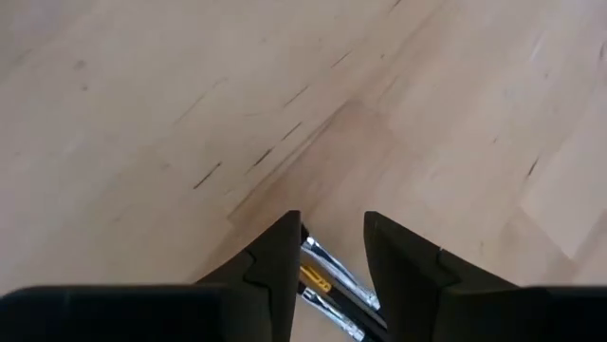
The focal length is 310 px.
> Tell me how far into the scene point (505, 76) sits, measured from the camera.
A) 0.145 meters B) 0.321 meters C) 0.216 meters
A
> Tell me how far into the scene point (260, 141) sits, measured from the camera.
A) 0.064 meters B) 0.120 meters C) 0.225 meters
B
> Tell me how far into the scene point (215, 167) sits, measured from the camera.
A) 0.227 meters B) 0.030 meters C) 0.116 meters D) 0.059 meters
C
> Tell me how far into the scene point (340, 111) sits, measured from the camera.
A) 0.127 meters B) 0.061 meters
A
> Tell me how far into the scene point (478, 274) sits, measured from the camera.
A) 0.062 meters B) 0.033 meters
A
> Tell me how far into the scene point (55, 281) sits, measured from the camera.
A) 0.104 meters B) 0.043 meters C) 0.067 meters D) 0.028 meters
A
